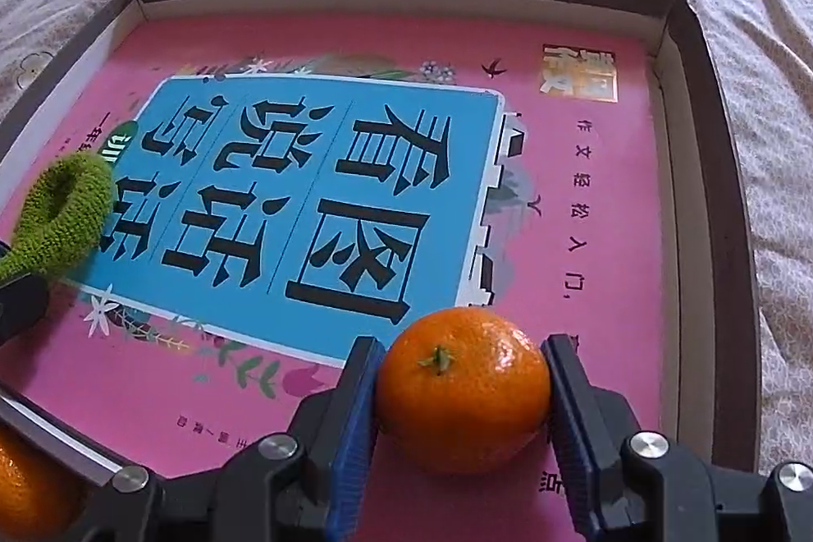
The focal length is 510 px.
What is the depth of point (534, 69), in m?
0.20
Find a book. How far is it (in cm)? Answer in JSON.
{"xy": [323, 181], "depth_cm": 16.9}
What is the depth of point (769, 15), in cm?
22.7
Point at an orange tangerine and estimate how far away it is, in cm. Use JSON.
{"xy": [461, 389], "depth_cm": 9.1}
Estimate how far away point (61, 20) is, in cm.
24.9
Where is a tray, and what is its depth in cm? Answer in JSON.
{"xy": [707, 105], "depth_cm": 15.4}
